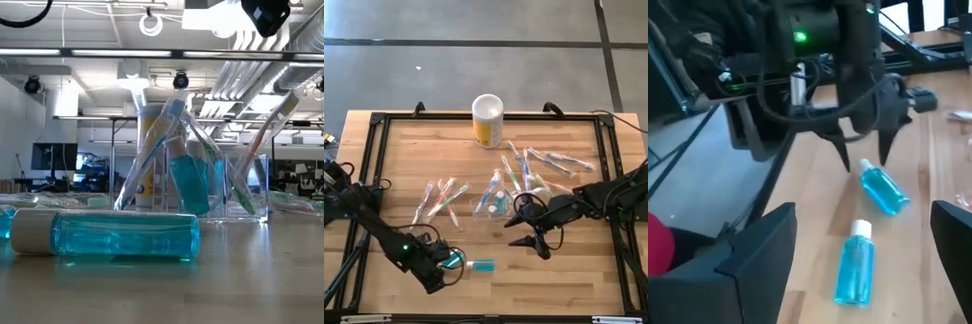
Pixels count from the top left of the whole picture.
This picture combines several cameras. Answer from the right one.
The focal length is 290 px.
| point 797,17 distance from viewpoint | 26.0 centimetres. |
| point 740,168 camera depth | 182.1 centimetres. |
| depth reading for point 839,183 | 40.9 centimetres. |
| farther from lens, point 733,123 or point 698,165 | Point 698,165. |
